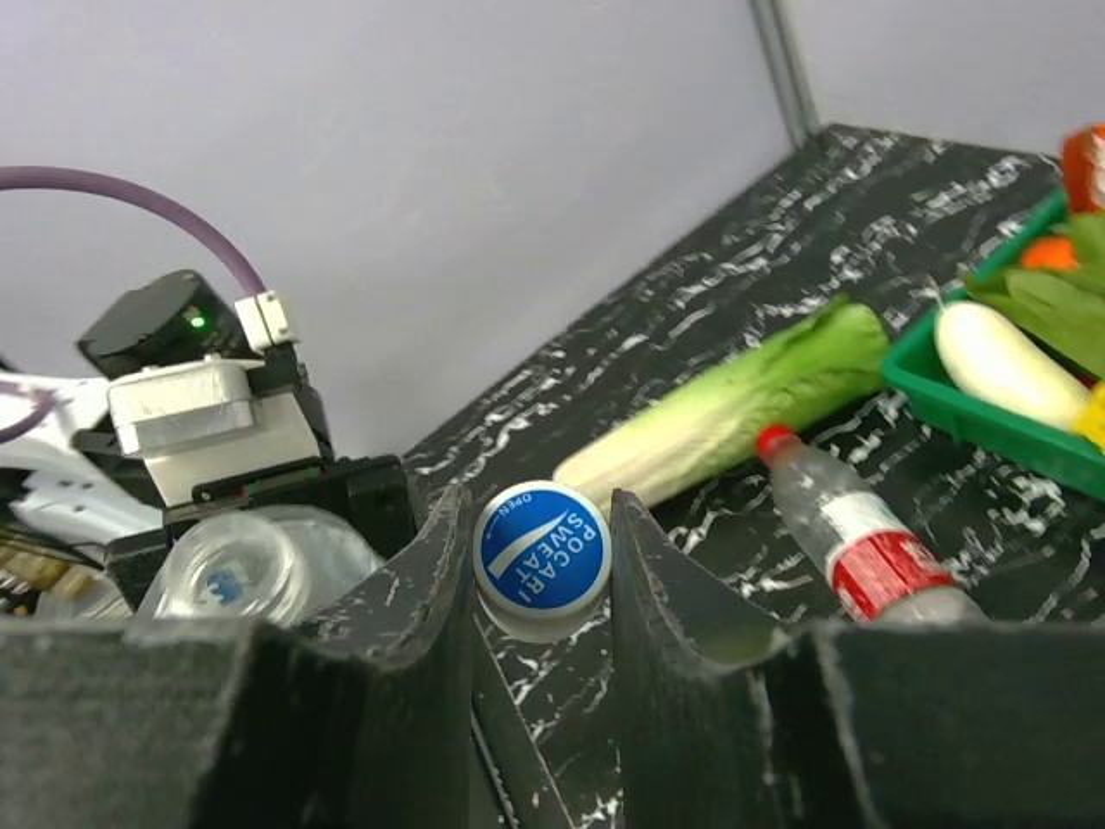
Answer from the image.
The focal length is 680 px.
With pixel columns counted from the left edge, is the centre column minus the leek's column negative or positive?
Negative.

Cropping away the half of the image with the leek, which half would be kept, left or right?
Left.

